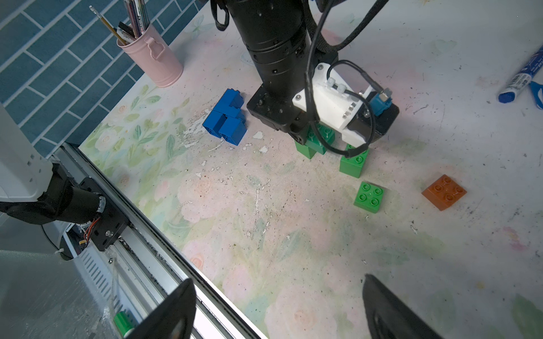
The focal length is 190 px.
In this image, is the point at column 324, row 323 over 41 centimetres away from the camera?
Nope.

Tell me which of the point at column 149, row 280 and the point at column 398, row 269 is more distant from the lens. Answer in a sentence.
The point at column 149, row 280 is deeper.

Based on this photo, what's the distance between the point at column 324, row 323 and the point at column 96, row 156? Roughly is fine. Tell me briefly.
Roughly 64 centimetres in a straight line.

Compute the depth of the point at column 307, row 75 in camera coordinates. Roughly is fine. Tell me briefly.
Depth: 18 centimetres.

